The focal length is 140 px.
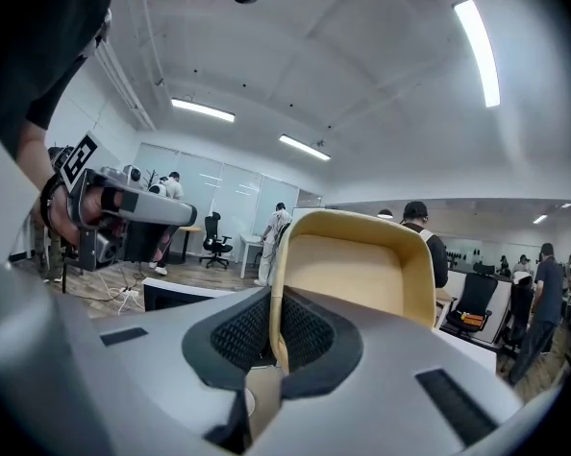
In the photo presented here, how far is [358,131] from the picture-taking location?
290.8 centimetres

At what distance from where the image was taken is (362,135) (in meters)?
3.01

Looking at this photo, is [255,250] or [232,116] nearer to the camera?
[232,116]

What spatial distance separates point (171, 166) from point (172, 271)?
2480 mm

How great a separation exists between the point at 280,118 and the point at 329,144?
1488 millimetres

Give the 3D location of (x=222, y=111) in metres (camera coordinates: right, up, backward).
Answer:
(-1.113, 2.071, -2.023)

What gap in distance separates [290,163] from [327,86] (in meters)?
2.28

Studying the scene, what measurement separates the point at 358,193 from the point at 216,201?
3.64 meters

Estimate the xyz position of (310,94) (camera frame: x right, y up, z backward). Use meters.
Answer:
(0.538, 2.640, -2.234)

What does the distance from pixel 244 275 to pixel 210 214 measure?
1708 mm

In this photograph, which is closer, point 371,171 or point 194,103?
point 194,103

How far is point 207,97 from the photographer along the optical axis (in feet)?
7.68

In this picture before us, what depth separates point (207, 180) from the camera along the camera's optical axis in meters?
3.24

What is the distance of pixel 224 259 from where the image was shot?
3364mm

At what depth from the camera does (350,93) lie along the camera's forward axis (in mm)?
1989

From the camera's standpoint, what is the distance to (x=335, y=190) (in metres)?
4.25

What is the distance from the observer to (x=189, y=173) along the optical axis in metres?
3.04

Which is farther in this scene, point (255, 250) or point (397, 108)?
point (255, 250)

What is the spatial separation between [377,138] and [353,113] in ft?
3.21

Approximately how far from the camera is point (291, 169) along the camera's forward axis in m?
4.08

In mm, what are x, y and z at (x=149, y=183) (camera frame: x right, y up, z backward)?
(-3131, 981, -2503)
